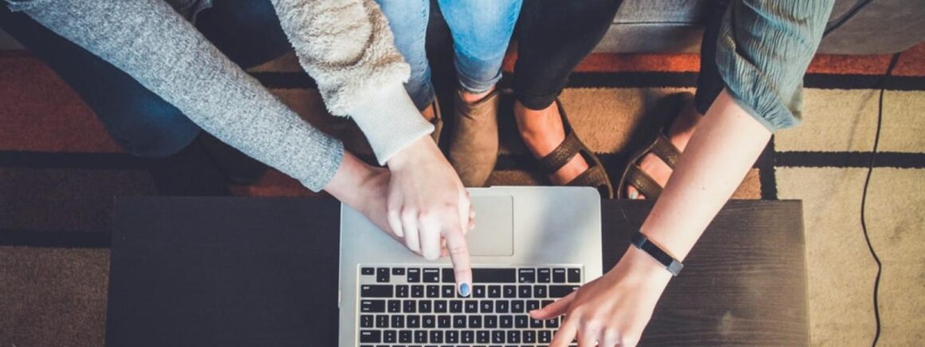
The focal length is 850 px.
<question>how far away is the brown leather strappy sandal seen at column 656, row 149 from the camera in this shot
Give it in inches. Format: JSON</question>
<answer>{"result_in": 55.4}</answer>
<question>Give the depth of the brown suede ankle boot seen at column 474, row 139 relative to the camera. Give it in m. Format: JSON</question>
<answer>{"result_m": 1.368}</answer>
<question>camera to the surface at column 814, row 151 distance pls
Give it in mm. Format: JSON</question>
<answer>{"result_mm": 1484}</answer>
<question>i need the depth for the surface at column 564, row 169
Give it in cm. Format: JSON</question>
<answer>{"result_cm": 140.8}</answer>
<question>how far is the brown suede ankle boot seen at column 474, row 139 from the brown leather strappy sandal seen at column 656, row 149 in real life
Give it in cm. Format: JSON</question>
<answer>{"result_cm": 30.2}</answer>
